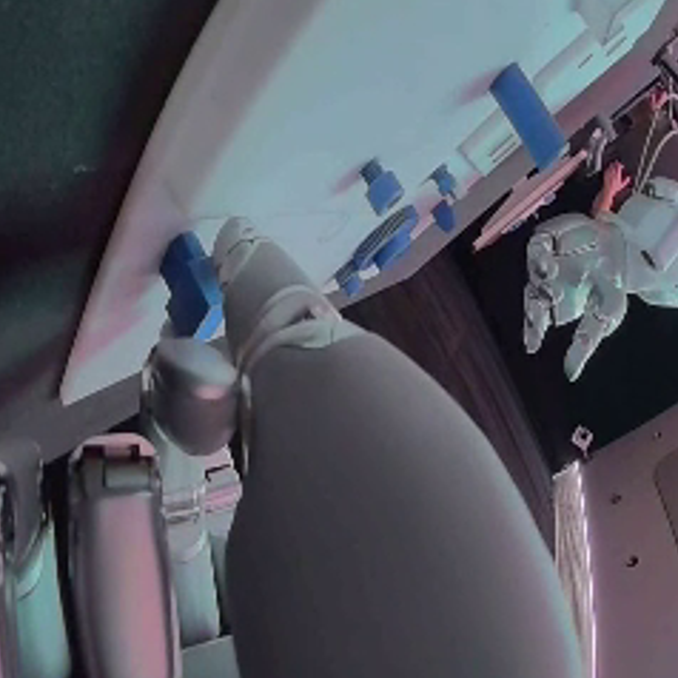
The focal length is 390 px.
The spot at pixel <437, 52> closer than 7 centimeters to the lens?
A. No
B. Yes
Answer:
A
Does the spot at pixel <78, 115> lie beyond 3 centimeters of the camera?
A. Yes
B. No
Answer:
A
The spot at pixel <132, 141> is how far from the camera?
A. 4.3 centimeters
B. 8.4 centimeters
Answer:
B
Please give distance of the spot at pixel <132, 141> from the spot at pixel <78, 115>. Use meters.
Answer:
0.018 meters
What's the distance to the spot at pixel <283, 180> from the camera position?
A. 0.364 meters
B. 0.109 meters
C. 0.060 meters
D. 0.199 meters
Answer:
B
